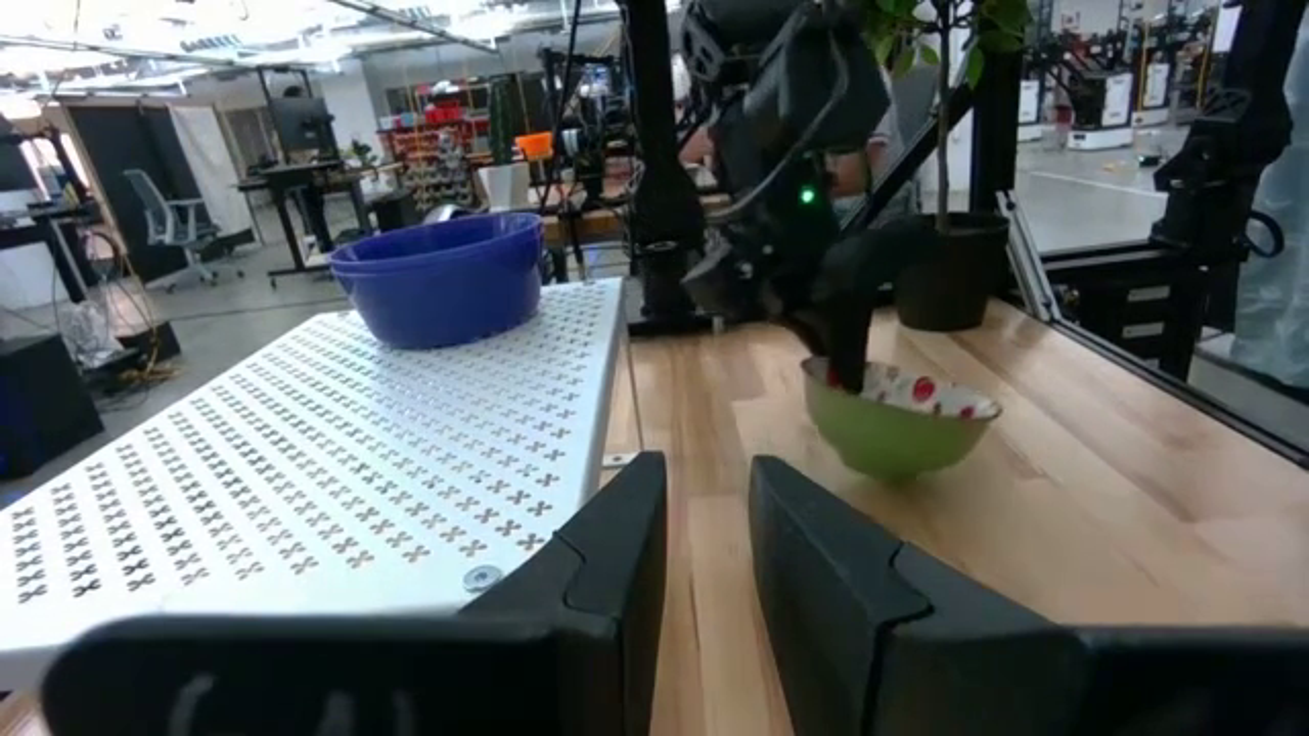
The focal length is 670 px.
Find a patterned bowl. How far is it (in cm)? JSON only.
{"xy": [903, 430], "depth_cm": 36.9}
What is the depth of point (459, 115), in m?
3.616
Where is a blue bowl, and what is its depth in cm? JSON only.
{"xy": [438, 279], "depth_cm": 36.7}
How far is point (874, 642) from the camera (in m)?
0.062
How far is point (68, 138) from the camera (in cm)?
328.5
